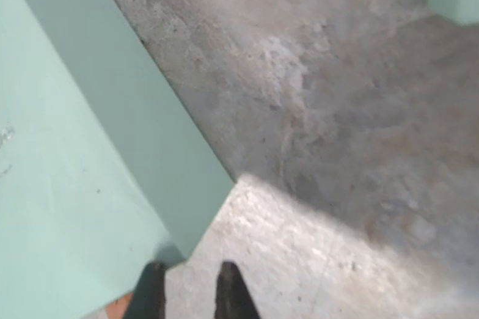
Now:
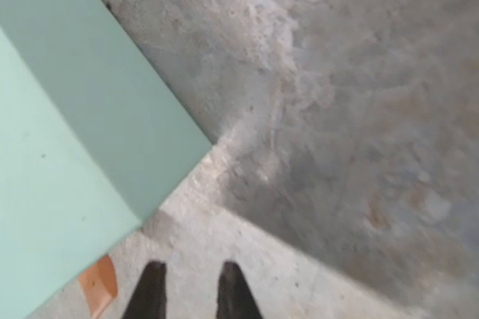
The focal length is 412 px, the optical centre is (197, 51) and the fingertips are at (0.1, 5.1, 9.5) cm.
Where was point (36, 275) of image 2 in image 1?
[70, 295]
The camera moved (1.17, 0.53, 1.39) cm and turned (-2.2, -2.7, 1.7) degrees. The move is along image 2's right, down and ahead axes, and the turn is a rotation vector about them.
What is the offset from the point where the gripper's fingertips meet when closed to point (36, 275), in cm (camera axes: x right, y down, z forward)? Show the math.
Match in image 1: (70, 295)
Lens distortion: small
Without the rotation = (70, 295) rotated by (2.2, 2.7, -1.7) degrees = (100, 274)
Disparity in x = 100 − 36 = 64 px
Pixels from centre = 100 − 197 = -97 px
Depth = (focal length × move right − pixels from centre × move ahead) / disparity = (412 × 1.17 − (-97) × 1.39) / 64 = (482.04 − (-134.83)) / 64 = 616.87 / 64 = 9.6 cm
Right of the camera ≈ -3.8 cm
Down from the camera ≈ 4.9 cm
From the fingertips = (right, down, depth) − fingertips = (-3.8, 4.9, 9.6) − (0.1, 5.1, 9.5) = (-3.9, -0.2, 0.1) cm
Between the fingers? maybe
